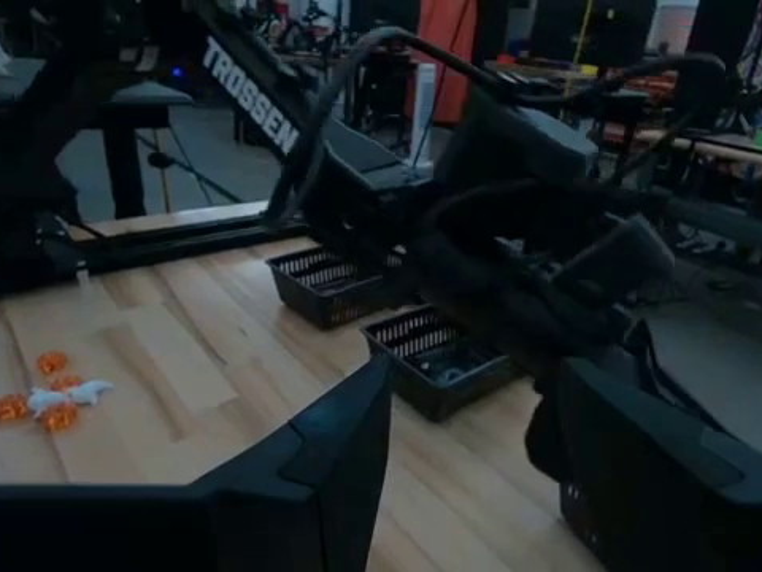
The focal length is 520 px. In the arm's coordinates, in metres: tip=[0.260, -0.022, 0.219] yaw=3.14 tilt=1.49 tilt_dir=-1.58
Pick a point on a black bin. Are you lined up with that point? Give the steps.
Black bin: at (443, 355)
Going straight down, the gripper lands: below the image
Gap right in the image: about 0.029 m
Gap up in the image: about 0.376 m
Image right, in the arm's axes = (cos(yaw), sin(yaw)) = (cos(3.14), sin(3.14)) = (-1.000, 0.002)
Image up, in the arm's axes = (-sin(yaw), cos(yaw)) = (-0.002, -1.000)
Move = gap right * image right + gap up * image up = 0.029 * (-1.000, 0.002) + 0.376 * (-0.002, -1.000) = (-0.030, -0.376) m
New position = tip + move = (0.260, -0.022) + (-0.030, -0.376) = (0.230, -0.398) m
Distance to move = sqrt((-0.030)^2 + (-0.376)^2) = 0.377 m
Lined up (within 0.02 m)? 0.377 >= 0.02, so no
